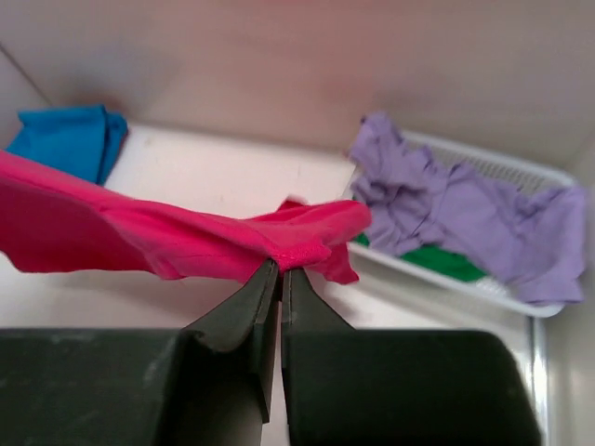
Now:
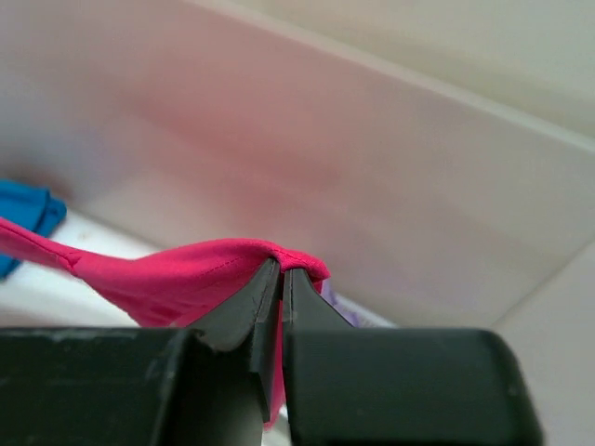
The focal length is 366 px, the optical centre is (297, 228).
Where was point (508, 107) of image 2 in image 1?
out of view
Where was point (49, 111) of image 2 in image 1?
[68, 17]
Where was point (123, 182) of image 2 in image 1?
[159, 75]
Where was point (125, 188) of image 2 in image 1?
[164, 80]
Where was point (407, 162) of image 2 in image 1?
out of view
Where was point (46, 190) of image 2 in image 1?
[102, 107]
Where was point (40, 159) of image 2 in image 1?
[84, 75]
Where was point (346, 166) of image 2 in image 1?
out of view
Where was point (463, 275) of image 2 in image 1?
[551, 71]
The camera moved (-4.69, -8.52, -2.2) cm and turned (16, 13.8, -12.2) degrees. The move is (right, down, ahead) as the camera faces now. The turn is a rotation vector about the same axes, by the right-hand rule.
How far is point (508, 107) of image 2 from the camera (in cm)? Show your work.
Same point in image 1: out of view, so can't triangulate
Depth ≈ 49.1 cm
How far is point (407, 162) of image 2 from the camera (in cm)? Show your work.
Same point in image 1: out of view, so can't triangulate
Depth ≈ 55.7 cm
